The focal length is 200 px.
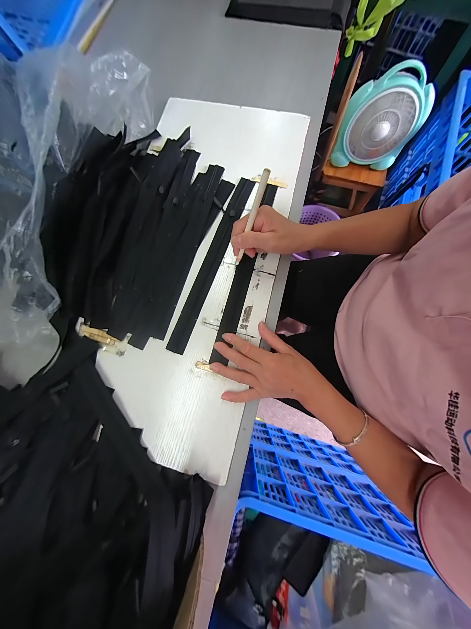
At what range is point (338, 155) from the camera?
71.0cm

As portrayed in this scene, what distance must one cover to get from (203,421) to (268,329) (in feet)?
0.57

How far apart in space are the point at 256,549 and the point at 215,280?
0.75 meters

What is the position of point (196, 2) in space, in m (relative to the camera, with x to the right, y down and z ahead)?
(-0.100, -0.788, 0.506)

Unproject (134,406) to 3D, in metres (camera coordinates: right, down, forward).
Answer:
(-0.161, 0.145, 0.317)

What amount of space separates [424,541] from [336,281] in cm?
42.1

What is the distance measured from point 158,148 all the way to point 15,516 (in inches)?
24.28

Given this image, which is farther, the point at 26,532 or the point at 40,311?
the point at 40,311

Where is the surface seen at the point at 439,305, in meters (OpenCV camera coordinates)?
(0.222, -0.010, 0.217)

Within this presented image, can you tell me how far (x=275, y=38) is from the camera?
19.95 inches

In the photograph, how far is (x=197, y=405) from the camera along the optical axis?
315mm

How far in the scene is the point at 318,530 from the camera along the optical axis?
389mm

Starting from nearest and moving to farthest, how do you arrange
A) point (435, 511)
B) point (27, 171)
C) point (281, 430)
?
point (435, 511)
point (27, 171)
point (281, 430)

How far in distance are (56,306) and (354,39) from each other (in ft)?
3.44

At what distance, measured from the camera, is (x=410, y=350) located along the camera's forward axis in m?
0.24

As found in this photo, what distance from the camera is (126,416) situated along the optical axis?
12.32 inches

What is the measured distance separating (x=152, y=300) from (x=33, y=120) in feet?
1.00

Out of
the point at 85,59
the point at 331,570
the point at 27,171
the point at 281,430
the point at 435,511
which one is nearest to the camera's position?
the point at 435,511

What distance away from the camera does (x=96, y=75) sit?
0.33 meters

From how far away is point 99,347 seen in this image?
337 millimetres

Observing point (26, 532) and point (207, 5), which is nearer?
point (26, 532)

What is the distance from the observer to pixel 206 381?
322 mm

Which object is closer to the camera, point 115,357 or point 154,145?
point 115,357
